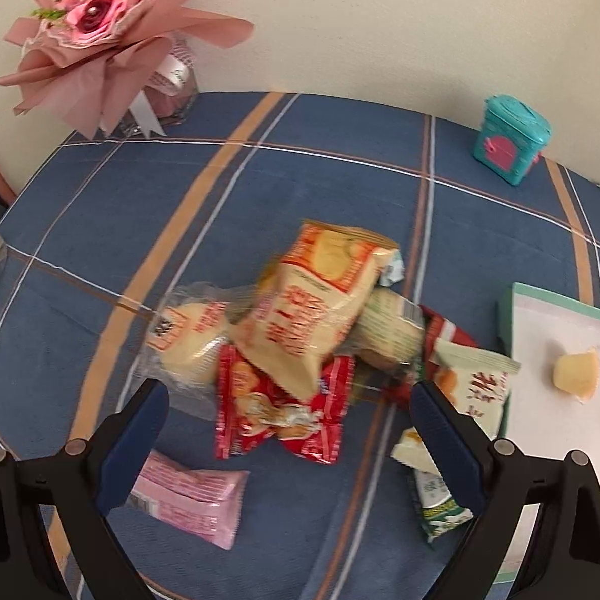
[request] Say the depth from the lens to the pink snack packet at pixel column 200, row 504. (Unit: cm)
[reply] 15.0
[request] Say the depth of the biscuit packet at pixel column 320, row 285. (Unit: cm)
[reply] 16.5
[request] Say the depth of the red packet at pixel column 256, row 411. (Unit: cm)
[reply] 16.5
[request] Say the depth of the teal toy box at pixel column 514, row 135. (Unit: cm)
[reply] 23.6
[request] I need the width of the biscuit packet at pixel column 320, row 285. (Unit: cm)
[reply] 5.4
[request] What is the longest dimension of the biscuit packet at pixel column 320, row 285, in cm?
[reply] 9.9
